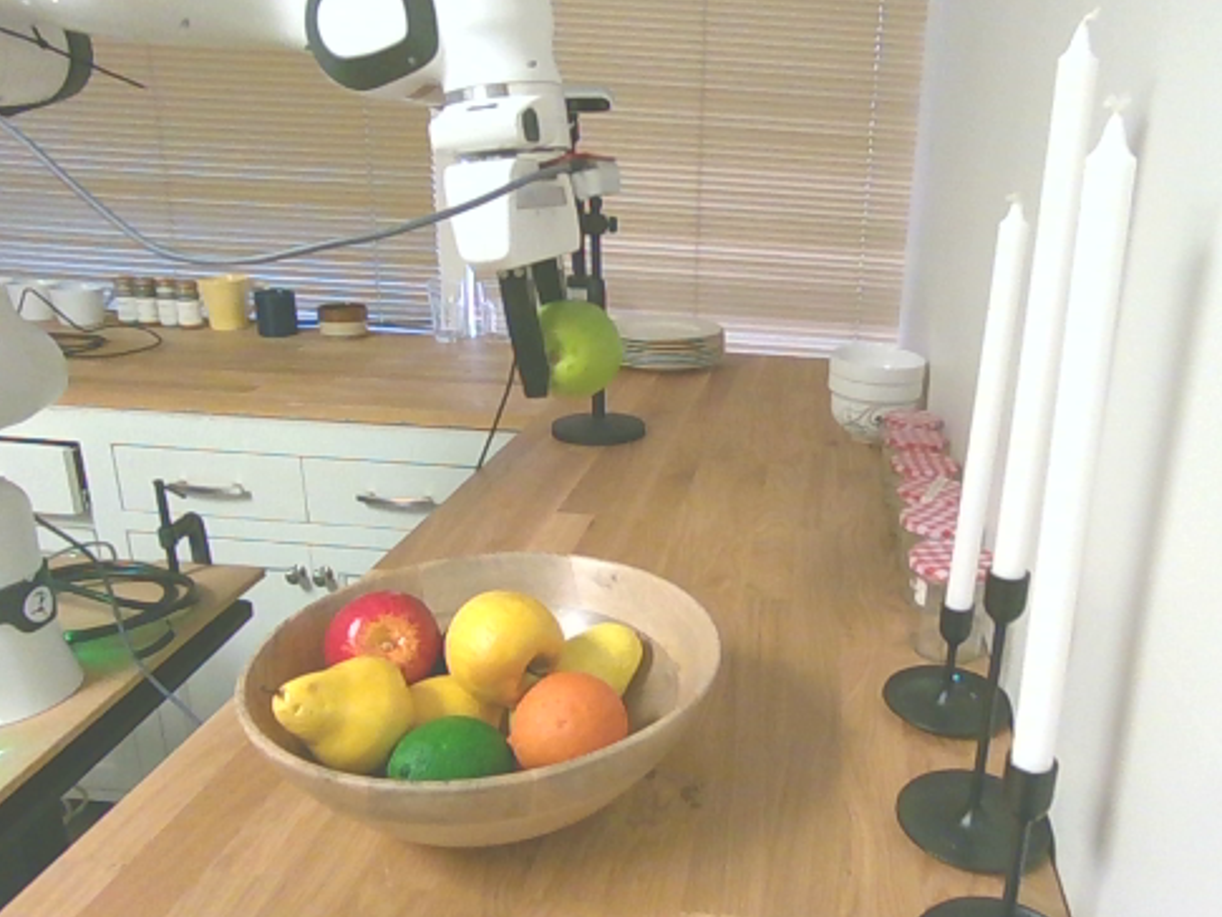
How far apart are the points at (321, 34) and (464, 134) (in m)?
0.145
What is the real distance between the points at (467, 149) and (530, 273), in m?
0.099
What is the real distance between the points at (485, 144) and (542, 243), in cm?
9.5
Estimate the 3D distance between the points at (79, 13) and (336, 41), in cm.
22.4
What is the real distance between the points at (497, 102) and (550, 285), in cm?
15.1
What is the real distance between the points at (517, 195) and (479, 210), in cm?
4.9
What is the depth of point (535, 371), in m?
0.736
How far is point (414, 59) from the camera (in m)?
0.681
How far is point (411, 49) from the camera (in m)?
0.675
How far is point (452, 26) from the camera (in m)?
0.674
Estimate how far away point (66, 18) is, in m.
0.744
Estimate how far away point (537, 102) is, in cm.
68.4
